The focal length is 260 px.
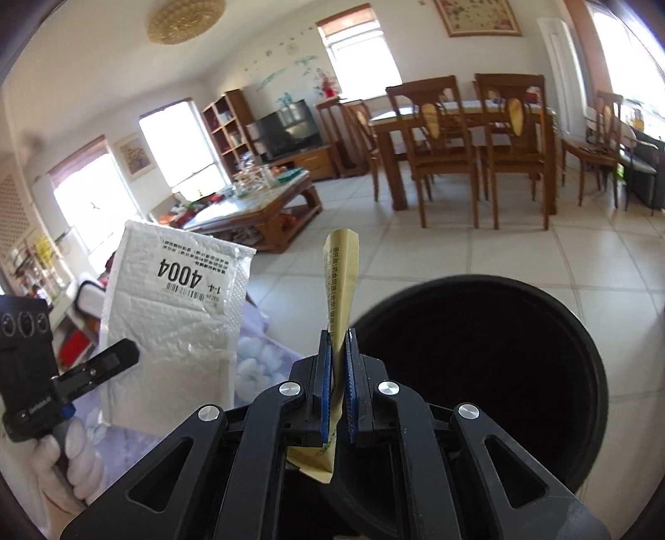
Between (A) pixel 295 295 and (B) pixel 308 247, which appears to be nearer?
(A) pixel 295 295

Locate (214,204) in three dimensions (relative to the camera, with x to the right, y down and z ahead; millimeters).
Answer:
(-1404, -879, 2760)

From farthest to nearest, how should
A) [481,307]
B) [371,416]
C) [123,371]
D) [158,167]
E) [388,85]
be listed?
[158,167] → [388,85] → [481,307] → [123,371] → [371,416]

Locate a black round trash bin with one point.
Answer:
(491, 374)

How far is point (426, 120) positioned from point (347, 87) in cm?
231.7

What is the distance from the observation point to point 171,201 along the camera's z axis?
10.913 ft

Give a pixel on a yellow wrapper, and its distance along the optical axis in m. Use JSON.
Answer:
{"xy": [341, 273], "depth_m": 0.116}

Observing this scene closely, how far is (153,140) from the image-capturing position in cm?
292.7

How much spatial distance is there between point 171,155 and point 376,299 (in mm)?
4076

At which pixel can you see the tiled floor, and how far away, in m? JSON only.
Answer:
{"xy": [457, 249], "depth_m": 1.426}

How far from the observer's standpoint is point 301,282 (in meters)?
1.706

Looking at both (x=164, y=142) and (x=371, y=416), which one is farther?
(x=164, y=142)

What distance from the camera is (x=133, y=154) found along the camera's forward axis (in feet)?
8.764

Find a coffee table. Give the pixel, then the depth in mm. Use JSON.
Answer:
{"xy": [258, 207], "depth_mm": 1937}

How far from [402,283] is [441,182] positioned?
4.754ft

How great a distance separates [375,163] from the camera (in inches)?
81.19

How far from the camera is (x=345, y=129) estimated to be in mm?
3063

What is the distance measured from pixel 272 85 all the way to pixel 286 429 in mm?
4439

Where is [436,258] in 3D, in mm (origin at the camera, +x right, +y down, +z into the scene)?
(610, -121, 1428)

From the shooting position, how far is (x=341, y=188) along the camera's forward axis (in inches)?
115.63

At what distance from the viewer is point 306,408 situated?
0.241 feet
